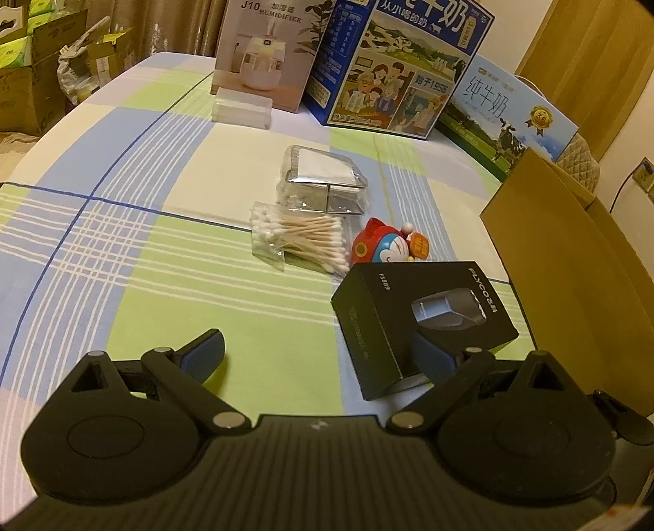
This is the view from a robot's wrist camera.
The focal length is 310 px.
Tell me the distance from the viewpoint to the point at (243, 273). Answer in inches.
8.2

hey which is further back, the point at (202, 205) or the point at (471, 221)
point at (471, 221)

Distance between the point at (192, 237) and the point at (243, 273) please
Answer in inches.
1.9

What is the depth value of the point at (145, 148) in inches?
10.2

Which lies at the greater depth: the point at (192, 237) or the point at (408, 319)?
point at (192, 237)

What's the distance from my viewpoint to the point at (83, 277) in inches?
6.3

